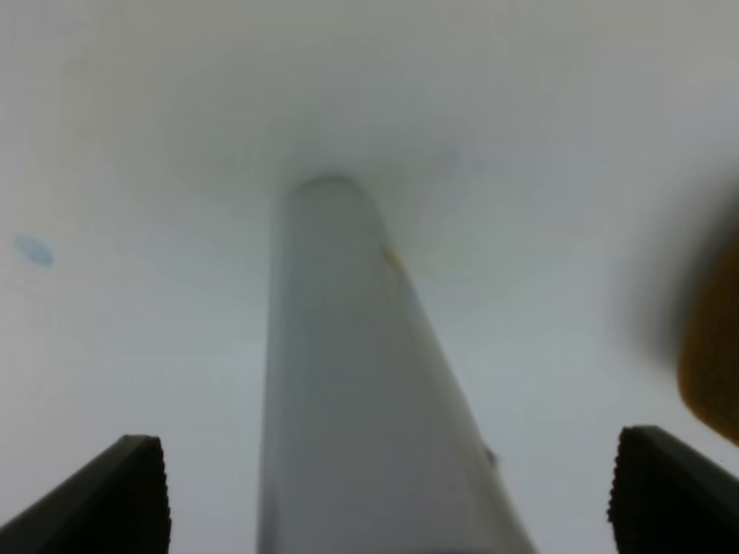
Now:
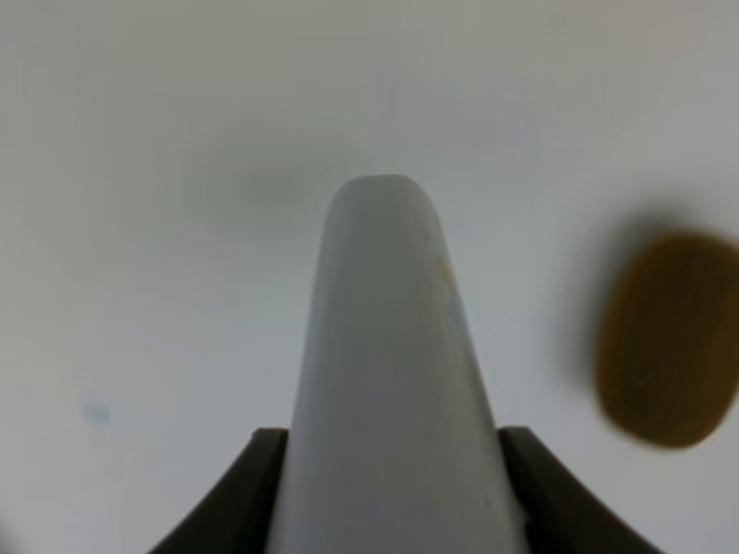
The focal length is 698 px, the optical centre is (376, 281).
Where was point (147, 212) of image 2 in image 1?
[138, 26]
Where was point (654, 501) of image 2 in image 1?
hidden
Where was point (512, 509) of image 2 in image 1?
on the gripper
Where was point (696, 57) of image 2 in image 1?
out of view
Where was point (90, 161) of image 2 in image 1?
out of view
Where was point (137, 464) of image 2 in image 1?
[68, 353]
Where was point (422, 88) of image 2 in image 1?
out of view
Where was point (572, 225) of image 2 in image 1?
[668, 169]
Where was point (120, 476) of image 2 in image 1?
[43, 363]
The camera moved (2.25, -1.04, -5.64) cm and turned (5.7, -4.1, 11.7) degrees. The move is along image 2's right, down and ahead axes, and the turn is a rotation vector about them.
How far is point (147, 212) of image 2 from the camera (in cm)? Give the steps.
In image 1: (138, 26)
Lens distortion: small
Without the rotation = (138, 26) rotated by (-5.7, 4.1, -11.7) degrees = (161, 152)
Shift in y = 152 - 212 = -60 px
Pixels from centre = 152 - 281 = -129 px
Depth = (focal length * move down - pixels from centre * move ahead) / shift = (698 * (-1.04) - (-129) * (-5.64)) / (-60) = (-725.92 - 727.56) / (-60) = -1453.48 / (-60) = 24.2 cm
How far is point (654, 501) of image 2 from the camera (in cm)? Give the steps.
In image 1: hidden, so can't triangulate
Depth ≈ 31.1 cm
